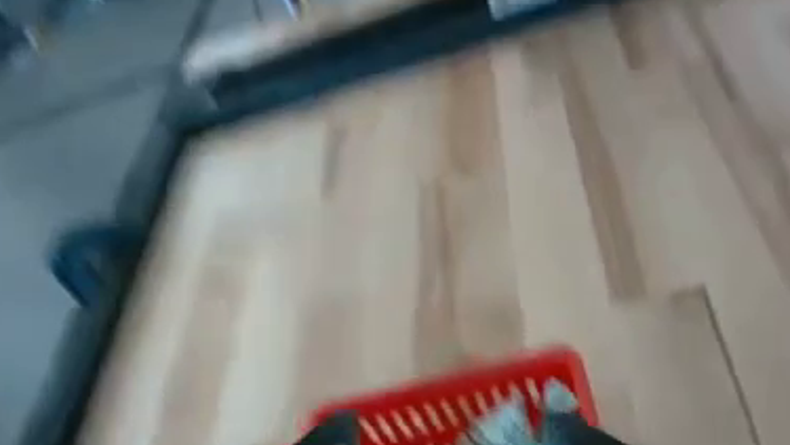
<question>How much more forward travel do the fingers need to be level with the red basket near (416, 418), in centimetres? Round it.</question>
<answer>16 cm.</answer>
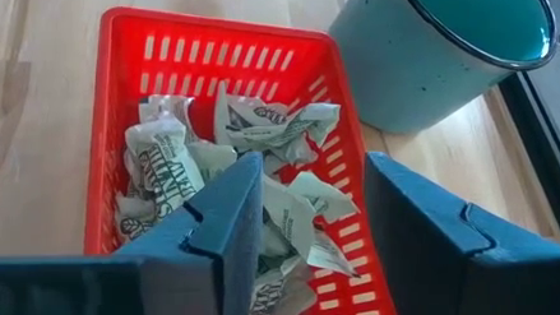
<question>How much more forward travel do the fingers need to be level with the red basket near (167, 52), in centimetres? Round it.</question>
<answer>10 cm.</answer>
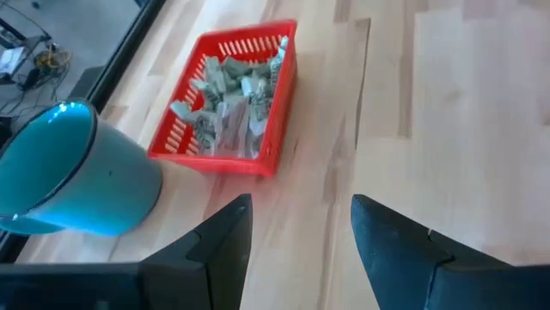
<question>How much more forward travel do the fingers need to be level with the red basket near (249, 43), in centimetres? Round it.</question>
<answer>22 cm.</answer>
